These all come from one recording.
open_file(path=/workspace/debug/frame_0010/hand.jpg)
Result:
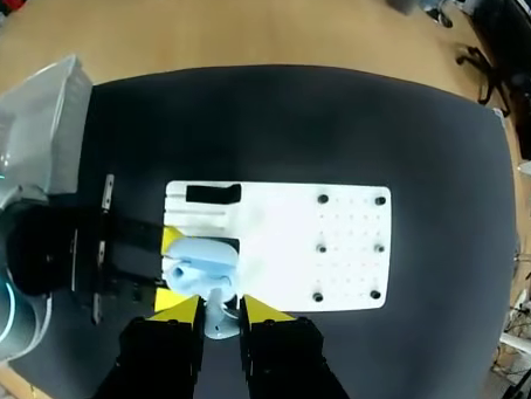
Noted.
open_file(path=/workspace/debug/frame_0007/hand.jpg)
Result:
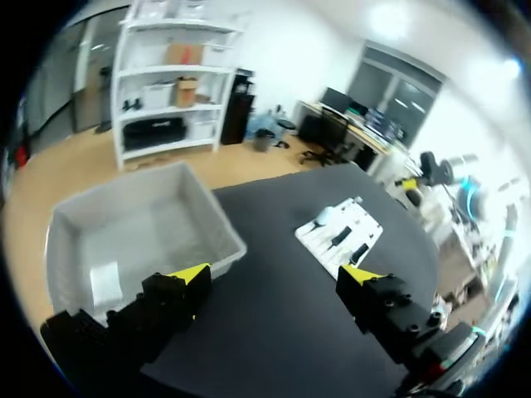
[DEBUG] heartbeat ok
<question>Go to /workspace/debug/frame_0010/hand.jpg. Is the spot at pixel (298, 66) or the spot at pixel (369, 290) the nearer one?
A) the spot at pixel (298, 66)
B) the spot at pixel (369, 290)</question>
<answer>B</answer>
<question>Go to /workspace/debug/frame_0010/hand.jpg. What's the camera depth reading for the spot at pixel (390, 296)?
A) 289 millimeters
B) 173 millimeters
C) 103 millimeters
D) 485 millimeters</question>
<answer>A</answer>
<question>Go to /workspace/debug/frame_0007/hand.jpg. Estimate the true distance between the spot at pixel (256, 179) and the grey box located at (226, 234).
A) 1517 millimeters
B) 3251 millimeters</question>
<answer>A</answer>
